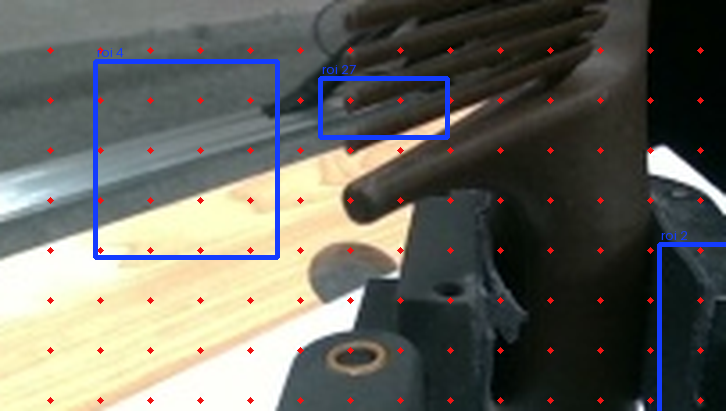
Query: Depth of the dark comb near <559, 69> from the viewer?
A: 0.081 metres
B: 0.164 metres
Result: A
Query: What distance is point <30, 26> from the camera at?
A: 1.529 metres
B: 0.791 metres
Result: A
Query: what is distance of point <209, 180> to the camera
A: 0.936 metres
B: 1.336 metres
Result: B
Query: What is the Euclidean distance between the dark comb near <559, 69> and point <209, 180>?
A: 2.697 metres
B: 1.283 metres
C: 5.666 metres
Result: B
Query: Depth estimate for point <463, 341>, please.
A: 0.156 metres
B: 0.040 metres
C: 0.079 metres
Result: C
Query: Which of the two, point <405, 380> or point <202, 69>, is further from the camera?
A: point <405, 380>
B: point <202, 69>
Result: B
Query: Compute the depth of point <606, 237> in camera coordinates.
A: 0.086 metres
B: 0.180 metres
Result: A
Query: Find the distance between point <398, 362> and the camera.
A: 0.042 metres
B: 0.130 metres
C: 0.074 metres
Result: C
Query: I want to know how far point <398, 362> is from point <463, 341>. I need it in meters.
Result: 0.008 metres
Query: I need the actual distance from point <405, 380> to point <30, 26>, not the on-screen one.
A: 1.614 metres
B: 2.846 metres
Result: A
